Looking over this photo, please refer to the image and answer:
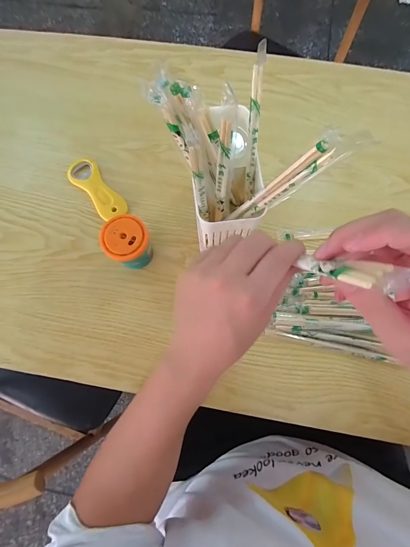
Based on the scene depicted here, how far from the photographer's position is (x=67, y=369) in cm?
38.4

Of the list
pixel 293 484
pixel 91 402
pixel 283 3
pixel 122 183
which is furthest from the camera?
pixel 283 3

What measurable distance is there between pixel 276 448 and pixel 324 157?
383 mm

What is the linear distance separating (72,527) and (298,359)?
302mm

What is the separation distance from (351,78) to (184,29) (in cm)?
133.9

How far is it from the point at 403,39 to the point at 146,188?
1765 mm

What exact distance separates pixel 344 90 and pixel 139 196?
391 mm

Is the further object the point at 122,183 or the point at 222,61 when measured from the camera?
the point at 222,61

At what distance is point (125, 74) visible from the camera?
507 millimetres

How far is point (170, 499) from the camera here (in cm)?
45.0

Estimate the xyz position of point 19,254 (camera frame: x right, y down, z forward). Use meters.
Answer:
(-0.274, -0.028, 0.428)

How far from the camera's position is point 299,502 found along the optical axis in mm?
299

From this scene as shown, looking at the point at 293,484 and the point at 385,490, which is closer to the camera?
the point at 385,490

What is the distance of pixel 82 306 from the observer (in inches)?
15.99

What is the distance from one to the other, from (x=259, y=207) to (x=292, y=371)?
0.731 feet

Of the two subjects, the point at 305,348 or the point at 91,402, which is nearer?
the point at 305,348

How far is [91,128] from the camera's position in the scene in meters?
0.485

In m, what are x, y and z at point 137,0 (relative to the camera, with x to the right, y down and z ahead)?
(-0.346, -1.396, 1.484)

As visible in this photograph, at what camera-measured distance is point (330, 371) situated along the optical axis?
1.266ft

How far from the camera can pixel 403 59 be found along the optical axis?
1.378m

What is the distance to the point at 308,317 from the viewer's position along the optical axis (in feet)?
1.250

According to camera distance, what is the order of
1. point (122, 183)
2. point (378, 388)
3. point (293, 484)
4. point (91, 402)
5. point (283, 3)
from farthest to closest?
1. point (283, 3)
2. point (91, 402)
3. point (122, 183)
4. point (378, 388)
5. point (293, 484)

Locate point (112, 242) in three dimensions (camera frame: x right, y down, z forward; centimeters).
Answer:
(-11.5, -3.9, 35.9)
